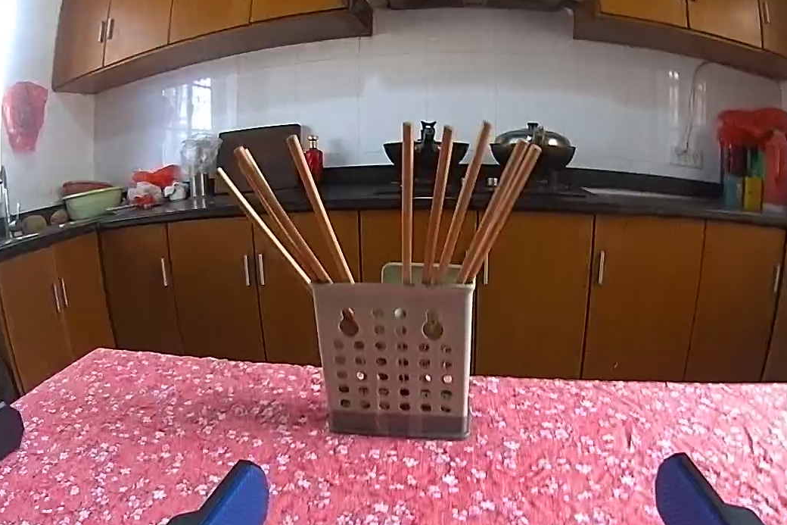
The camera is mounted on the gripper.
The vector from the perforated holder at pixel 394,345 to the chopstick at pixel 310,281 has a length of 3.4 inches.
The breadth of the perforated holder is about 5.0 inches.
